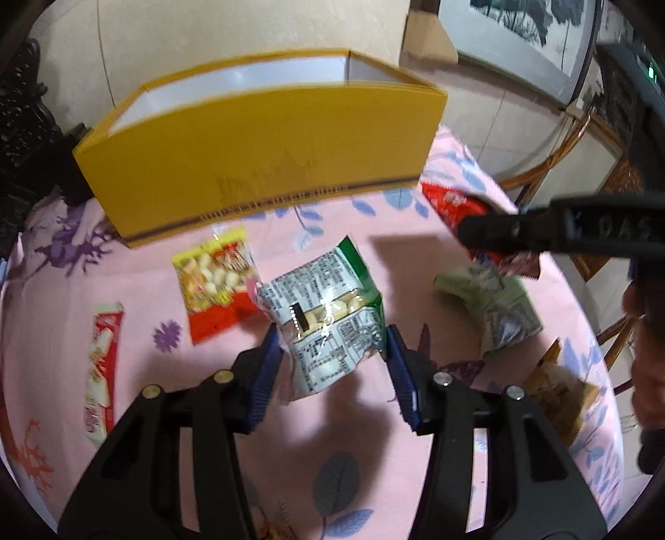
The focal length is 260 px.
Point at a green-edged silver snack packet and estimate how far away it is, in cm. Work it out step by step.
Position in the image: (326, 308)
Edge pixels: (291, 271), (350, 372)
Size in the image = √((350 - 291)² + (372 - 271)²) = 117 px
True size ≈ 5.5 cm
Depth = focal length × true size / size in the image = 260 × 5.5 / 117 = 12.2 cm
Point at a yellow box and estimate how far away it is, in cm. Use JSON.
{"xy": [236, 137], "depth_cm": 16.0}
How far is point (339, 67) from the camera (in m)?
0.313
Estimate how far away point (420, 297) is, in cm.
19.3
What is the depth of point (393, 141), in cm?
21.0
